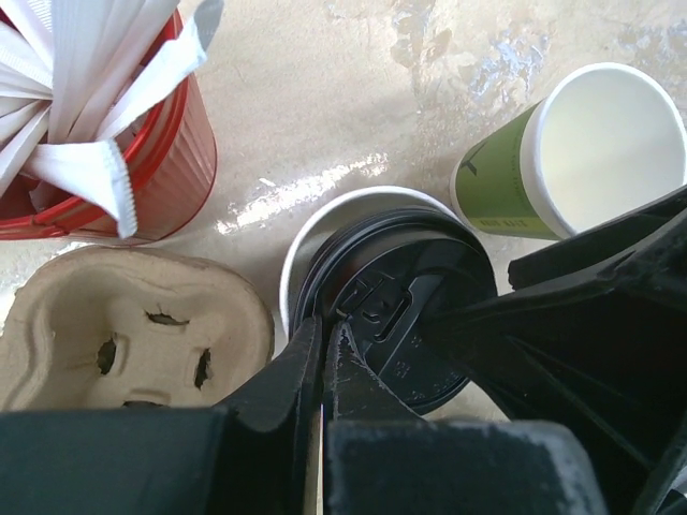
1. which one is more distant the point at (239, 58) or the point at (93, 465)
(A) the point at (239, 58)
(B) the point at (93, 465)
A
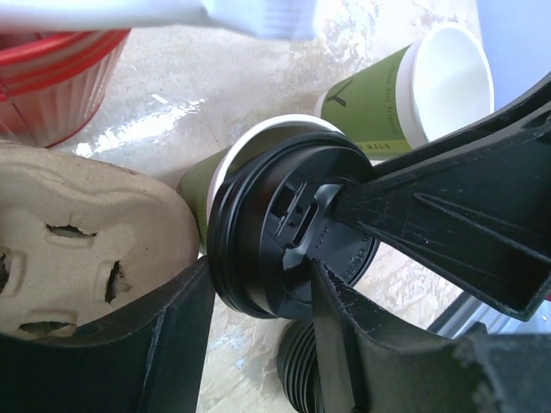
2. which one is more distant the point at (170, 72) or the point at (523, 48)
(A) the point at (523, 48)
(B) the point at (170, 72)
A
